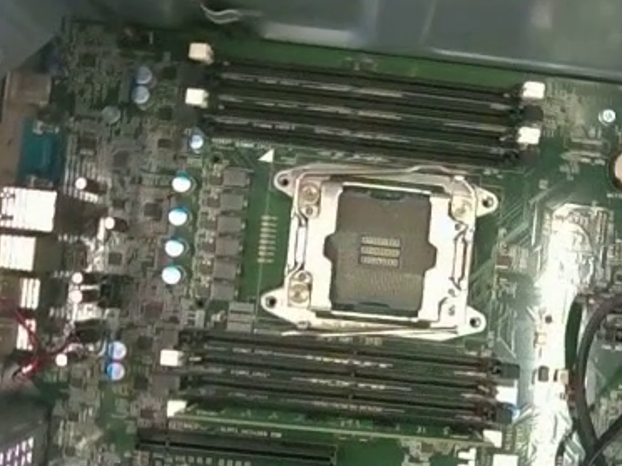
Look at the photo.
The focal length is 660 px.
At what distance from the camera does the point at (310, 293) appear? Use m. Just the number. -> 0.301
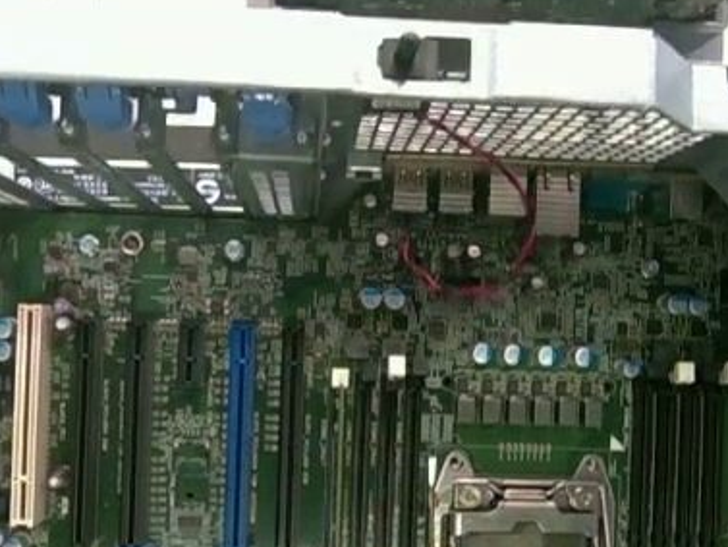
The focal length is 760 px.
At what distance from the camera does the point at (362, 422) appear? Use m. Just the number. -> 0.307
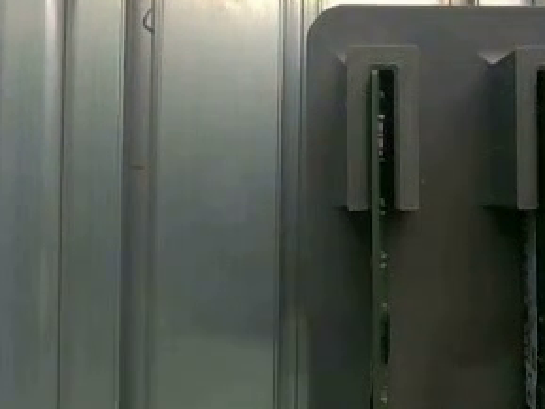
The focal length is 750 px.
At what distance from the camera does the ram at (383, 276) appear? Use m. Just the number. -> 0.168
